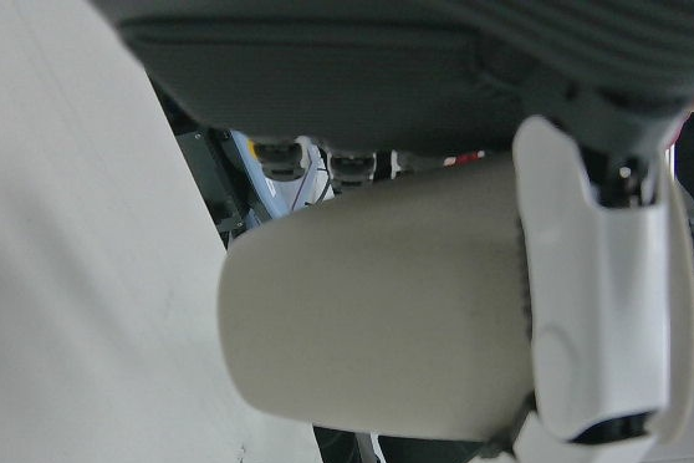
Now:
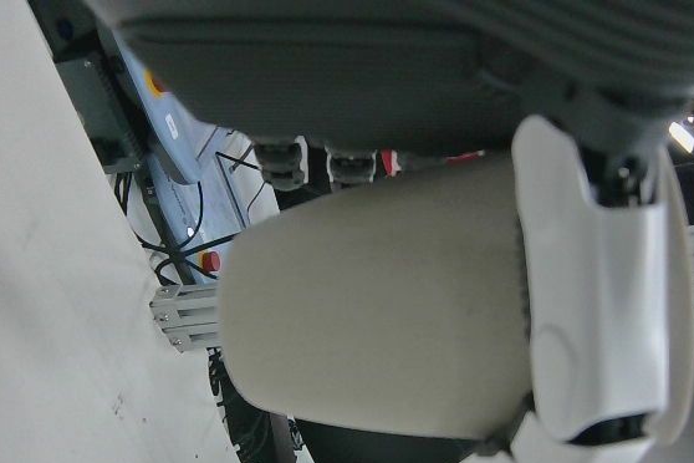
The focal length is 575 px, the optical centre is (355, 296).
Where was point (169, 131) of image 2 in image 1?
[269, 190]
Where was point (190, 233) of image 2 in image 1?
hidden
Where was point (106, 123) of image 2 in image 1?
[212, 187]
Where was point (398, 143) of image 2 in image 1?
on the gripper
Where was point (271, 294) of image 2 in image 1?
moved
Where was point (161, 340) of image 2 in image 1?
hidden
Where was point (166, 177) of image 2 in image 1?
hidden
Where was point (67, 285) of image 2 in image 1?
[198, 346]
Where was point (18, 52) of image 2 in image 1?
[151, 138]
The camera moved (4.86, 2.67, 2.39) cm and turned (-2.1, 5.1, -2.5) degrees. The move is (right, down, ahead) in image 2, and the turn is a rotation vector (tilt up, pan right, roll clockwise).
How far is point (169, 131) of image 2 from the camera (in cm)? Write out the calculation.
In image 1: (269, 190)
Lens distortion: small
Without the rotation = (269, 190) rotated by (2.1, -5.1, 2.5) degrees = (220, 161)
Parallax in x = 220 - 169 = 51 px
Pixels from centre = 220 - 355 = -135 px
Depth = (focal length * move right - pixels from centre * move ahead) / parallax = (575 * 4.86 - (-135) * 2.39) / 51 = (2794.5 - (-322.65)) / 51 = 3117.15 / 51 = 61.1 cm
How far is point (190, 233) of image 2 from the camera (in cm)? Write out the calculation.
In image 1: hidden, so can't triangulate
Depth by eye ~ 77.0 cm
